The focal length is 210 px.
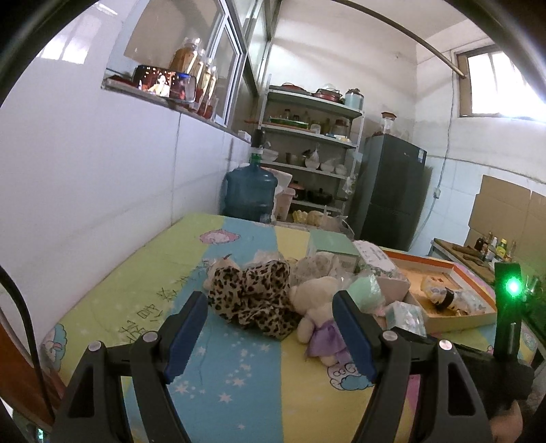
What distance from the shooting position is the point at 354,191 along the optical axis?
7.200ft

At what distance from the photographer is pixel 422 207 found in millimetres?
1854

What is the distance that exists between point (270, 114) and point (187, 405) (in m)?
2.380

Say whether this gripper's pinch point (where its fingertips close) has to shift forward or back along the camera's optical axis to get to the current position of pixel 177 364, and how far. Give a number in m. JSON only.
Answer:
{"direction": "back", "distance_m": 0.065}

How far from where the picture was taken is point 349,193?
1.906 metres

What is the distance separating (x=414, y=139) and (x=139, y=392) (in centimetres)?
298.2

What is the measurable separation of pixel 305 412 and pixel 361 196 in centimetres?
219.5

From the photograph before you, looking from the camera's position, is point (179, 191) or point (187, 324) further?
point (179, 191)

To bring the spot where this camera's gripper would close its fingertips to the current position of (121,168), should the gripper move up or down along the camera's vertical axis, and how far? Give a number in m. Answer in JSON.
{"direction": "up", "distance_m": 0.139}

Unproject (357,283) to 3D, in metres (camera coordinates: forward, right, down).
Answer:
(0.214, 0.095, 0.050)

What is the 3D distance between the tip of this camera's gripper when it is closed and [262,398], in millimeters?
97

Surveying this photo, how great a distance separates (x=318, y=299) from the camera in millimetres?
215

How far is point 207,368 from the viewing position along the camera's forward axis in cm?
15.4

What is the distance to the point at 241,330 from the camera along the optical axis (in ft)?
0.680

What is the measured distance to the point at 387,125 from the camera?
1798 millimetres

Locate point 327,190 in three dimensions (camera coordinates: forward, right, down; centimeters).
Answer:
(216.2, 61.1, -51.5)

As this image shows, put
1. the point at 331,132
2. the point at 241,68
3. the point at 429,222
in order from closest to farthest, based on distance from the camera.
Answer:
the point at 241,68 < the point at 429,222 < the point at 331,132

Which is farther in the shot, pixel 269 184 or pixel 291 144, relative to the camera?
pixel 291 144

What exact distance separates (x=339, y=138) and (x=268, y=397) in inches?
85.61

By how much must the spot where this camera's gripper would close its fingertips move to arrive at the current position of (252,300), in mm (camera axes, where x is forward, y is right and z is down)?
(80, -19, 30)

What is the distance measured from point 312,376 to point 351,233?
1072 mm

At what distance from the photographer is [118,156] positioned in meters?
0.227

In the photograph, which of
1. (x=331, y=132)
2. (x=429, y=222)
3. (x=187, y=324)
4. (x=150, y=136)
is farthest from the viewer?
(x=331, y=132)

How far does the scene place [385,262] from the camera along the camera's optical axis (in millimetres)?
288

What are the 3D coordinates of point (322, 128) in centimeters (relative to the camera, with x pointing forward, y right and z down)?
(203.2, 56.3, -120.1)

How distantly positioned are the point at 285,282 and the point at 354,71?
273.4 centimetres

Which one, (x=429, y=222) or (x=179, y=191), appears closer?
(x=179, y=191)
